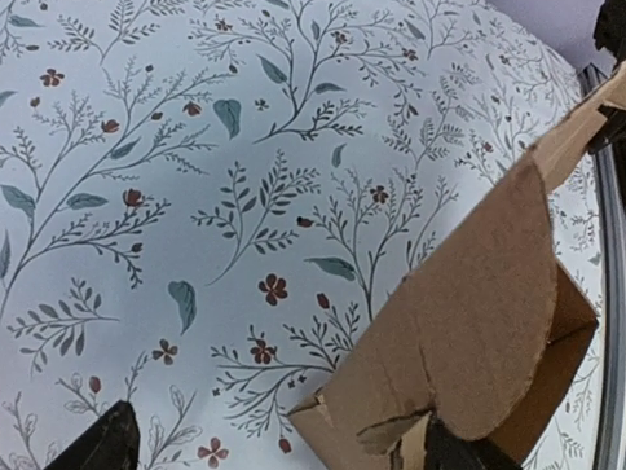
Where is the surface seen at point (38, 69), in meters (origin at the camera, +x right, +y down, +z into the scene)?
(-0.185, -0.110, 0.243)

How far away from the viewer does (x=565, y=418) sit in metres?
0.275

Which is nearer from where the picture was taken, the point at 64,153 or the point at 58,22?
the point at 64,153

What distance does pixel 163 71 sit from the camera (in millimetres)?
279

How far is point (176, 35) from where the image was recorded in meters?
0.298

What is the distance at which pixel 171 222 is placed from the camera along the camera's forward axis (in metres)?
0.235

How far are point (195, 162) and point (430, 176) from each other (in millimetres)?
174

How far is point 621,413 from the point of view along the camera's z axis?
0.977 feet

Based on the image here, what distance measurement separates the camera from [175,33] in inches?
11.80

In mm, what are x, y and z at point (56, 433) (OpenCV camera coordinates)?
(-117, 95, 167)

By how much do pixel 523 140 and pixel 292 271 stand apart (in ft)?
0.958

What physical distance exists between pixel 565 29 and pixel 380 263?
58.3 cm

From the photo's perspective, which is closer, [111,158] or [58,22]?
[111,158]

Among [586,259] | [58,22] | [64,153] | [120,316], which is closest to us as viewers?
[120,316]

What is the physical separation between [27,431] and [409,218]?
26.2 cm

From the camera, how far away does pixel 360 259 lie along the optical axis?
0.270 meters

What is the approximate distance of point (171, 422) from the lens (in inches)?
7.51

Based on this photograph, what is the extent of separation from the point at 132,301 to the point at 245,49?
211mm

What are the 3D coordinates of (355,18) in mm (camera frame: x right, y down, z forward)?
(43, -208, 390)

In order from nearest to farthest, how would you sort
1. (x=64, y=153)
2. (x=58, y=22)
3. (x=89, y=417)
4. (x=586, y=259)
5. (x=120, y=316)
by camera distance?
(x=89, y=417), (x=120, y=316), (x=64, y=153), (x=58, y=22), (x=586, y=259)

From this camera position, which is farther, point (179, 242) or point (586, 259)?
point (586, 259)

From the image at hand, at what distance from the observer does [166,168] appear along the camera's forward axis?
248mm

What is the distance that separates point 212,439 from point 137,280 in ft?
0.292
